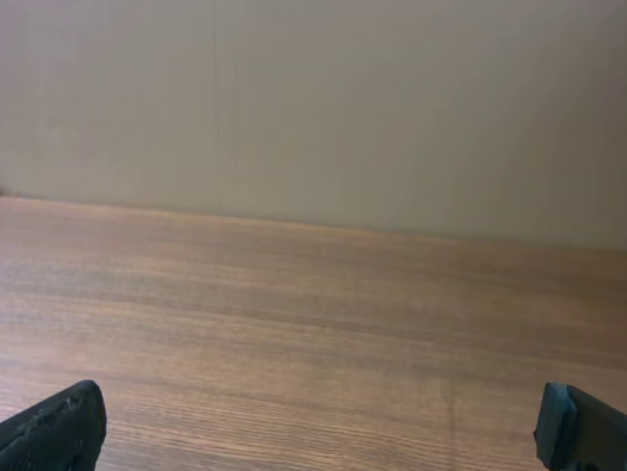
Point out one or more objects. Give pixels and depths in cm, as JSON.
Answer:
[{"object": "plain beige wall", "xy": [375, 101], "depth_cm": 56.3}]

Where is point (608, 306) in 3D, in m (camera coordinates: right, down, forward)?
(0.317, 0.076, 0.474)

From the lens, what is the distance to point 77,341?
0.398 m

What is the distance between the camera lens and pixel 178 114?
608 millimetres

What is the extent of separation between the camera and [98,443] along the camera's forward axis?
3.69 inches

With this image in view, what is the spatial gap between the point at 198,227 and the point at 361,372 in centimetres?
33.4

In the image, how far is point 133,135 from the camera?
0.630 m

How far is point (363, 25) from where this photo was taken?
20.82 inches

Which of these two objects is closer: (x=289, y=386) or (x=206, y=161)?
(x=289, y=386)

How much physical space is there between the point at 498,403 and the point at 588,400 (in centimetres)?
29.7

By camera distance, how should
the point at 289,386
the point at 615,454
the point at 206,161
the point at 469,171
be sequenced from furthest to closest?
1. the point at 206,161
2. the point at 469,171
3. the point at 289,386
4. the point at 615,454

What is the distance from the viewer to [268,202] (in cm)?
64.2

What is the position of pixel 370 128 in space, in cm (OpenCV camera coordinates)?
(7.3, -13.7, 57.9)

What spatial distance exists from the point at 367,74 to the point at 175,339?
37.3 cm

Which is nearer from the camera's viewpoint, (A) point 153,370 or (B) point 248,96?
(A) point 153,370

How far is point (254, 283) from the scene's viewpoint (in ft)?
1.617

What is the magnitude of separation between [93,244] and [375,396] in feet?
1.310

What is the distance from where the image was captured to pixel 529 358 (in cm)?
39.4
